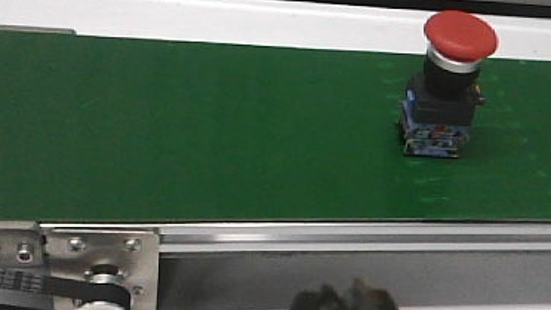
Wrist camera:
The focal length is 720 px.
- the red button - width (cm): 3.6
